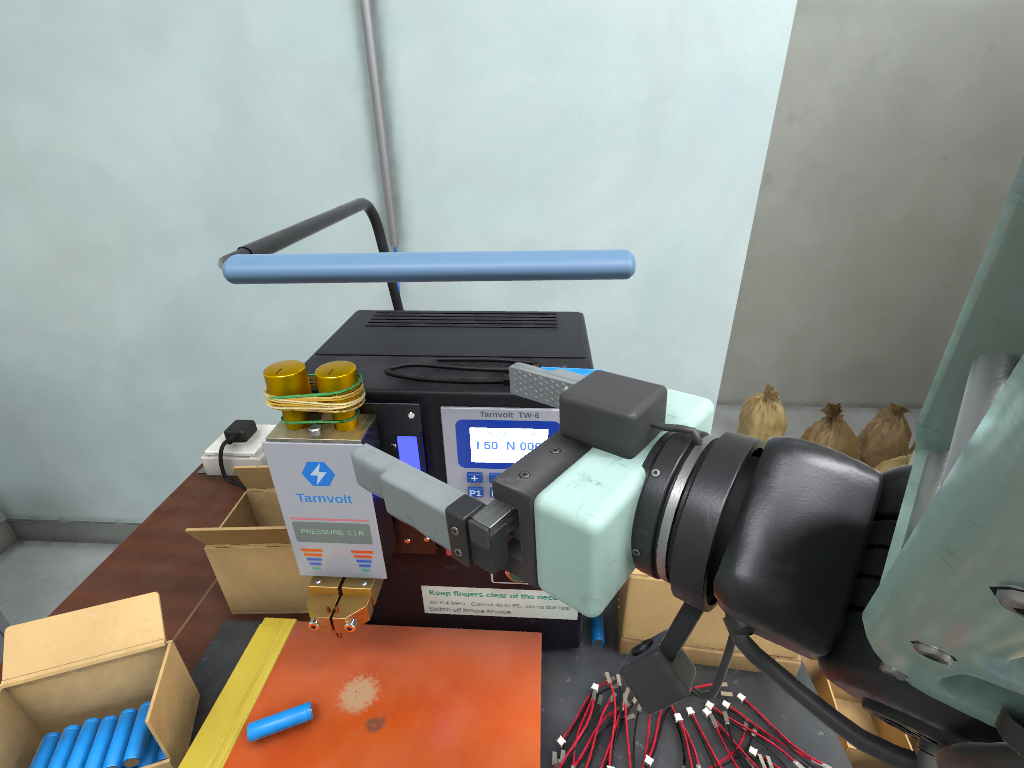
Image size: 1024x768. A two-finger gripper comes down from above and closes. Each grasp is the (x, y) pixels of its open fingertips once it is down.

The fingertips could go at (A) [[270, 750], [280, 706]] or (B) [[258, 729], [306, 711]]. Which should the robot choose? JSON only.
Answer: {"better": "A", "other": "too_narrow"}

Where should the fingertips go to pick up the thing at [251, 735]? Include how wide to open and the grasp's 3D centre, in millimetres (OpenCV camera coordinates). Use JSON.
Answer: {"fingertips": [[281, 746], [283, 705]], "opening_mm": 35, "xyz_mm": [-195, 290, 428]}

